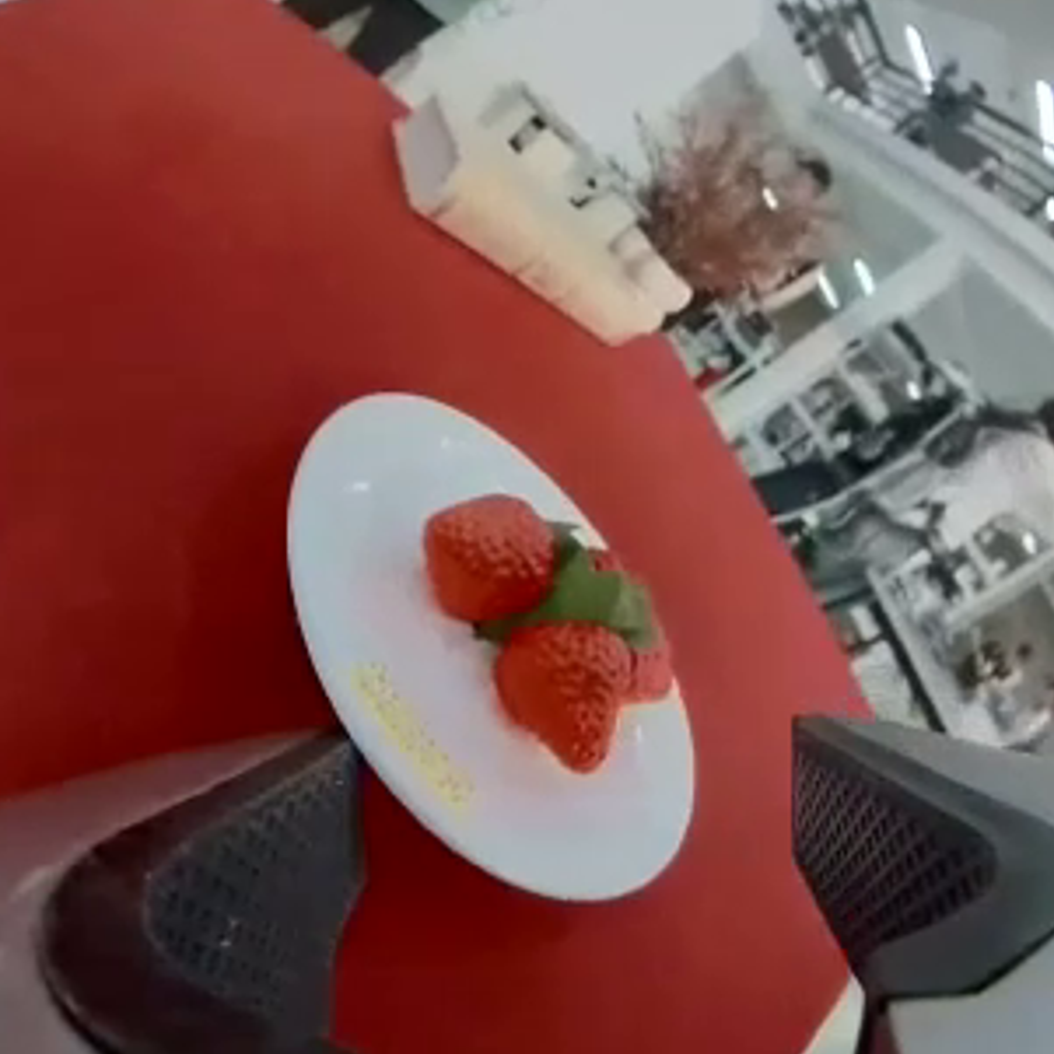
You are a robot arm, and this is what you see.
**Could you tell me whether the strawberry at column 562, row 674 would fit into a gap 7 cm wide? (Y/N)**
Y

**What's the distance from my viewpoint to the strawberry at column 562, row 674 in centimeters? Just the number.**
12.2

